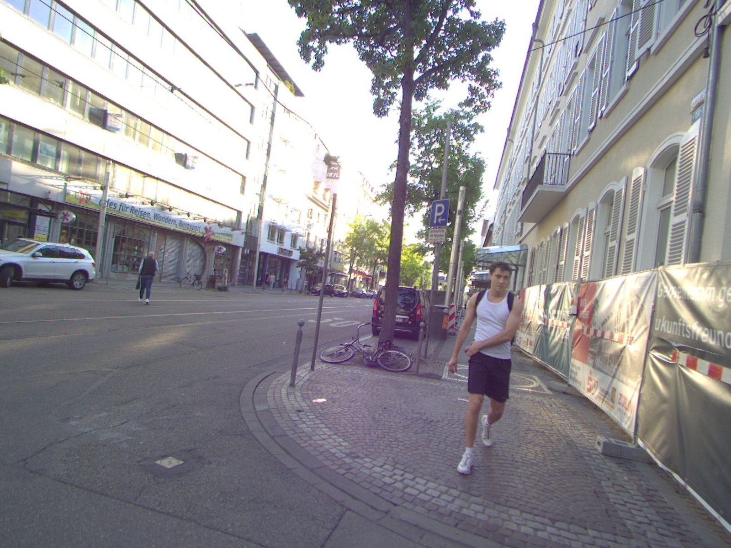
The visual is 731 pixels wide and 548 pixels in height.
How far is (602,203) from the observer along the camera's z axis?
32.4ft

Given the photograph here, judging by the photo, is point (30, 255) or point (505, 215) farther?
point (505, 215)

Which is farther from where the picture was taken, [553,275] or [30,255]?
[30,255]

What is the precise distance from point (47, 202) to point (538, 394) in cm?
2468

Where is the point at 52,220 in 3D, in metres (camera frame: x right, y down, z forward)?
(-16.08, -2.62, 22.72)

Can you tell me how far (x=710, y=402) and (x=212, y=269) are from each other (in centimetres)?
3746

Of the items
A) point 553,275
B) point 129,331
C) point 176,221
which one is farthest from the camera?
point 176,221

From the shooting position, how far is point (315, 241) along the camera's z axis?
61.7 m

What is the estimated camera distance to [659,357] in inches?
178

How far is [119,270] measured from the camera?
27602 millimetres

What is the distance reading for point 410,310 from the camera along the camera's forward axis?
49.9ft

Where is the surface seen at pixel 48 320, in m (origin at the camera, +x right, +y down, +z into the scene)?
(-6.64, 0.93, 9.20)

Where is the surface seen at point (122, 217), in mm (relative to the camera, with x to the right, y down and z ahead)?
(-14569, -3234, 26585)

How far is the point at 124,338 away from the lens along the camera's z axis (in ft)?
27.3

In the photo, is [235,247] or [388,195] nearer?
[388,195]

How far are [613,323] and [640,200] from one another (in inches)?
92.1

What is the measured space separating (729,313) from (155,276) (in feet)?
51.8

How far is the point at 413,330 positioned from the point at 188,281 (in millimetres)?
18950

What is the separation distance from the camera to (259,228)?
45.6 m

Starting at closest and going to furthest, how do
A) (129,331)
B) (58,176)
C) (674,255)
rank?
(674,255) < (129,331) < (58,176)

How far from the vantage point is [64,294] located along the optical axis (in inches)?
601

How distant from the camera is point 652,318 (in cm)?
493

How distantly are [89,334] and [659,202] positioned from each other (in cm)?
1003
